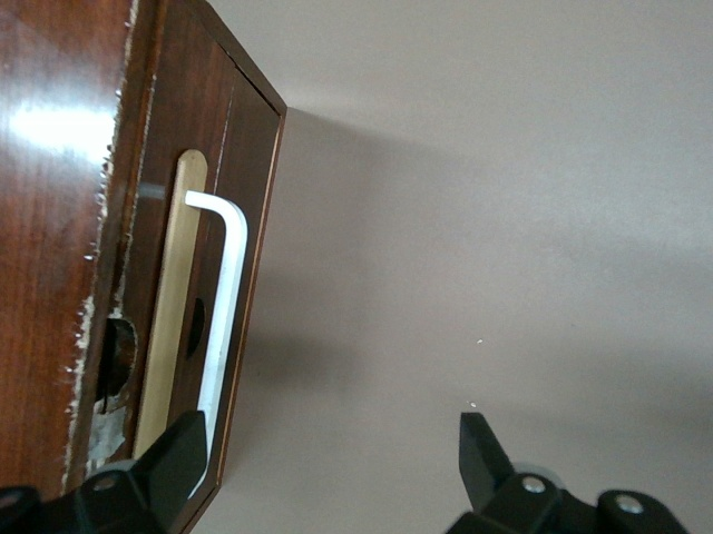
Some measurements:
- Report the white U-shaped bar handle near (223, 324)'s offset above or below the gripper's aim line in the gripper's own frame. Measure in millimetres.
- 30 millimetres up
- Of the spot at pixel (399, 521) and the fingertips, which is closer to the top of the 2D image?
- the fingertips
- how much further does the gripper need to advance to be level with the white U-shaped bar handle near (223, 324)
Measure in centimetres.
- 5.9 centimetres
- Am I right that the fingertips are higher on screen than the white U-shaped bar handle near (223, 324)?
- no
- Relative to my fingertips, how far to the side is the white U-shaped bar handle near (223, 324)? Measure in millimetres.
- 60 millimetres left
